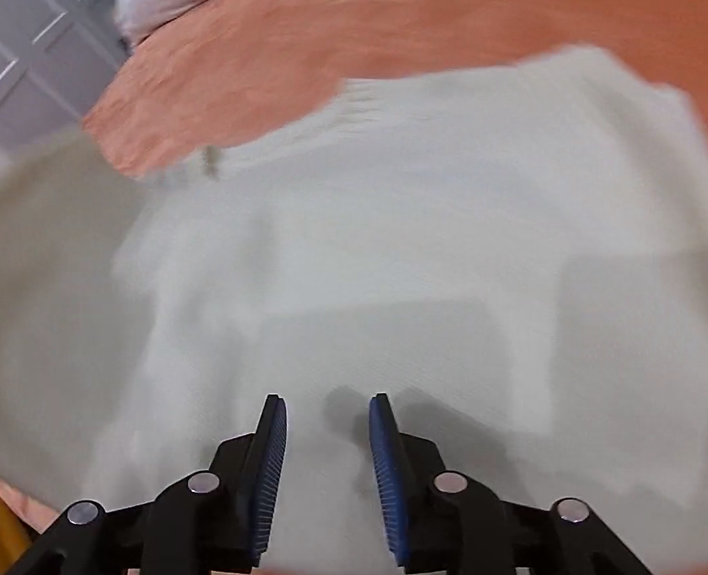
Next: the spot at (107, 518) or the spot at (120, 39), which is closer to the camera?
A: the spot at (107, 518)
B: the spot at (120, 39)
A

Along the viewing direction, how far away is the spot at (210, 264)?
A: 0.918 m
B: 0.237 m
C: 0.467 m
B

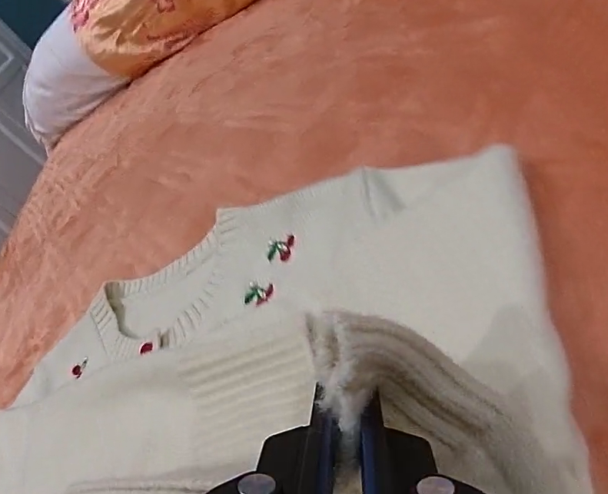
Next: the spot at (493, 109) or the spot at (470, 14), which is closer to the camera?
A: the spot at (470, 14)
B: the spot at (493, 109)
B

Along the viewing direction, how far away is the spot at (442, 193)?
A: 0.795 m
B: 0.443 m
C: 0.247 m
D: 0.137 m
C

